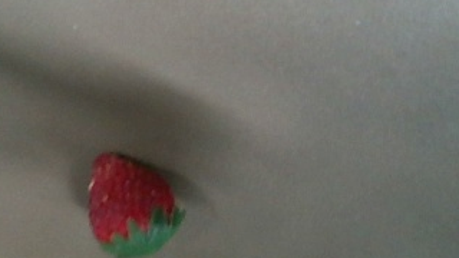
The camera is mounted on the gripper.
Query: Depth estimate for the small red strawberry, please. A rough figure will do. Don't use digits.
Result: eighteen centimetres
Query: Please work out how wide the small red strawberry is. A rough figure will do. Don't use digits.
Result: three centimetres
